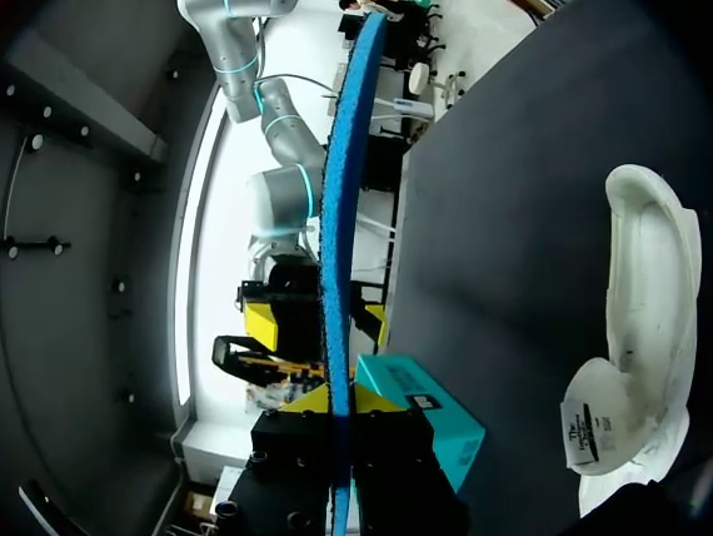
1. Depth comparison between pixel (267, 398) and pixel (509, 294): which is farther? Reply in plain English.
It would be pixel (267, 398).
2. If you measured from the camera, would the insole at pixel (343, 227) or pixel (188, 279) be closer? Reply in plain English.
That's the insole at pixel (343, 227).
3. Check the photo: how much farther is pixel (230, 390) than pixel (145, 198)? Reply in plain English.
Looks like 1.8 feet.
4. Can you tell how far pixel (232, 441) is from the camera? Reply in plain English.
Maybe 8.6 feet.
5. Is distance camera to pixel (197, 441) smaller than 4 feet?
No
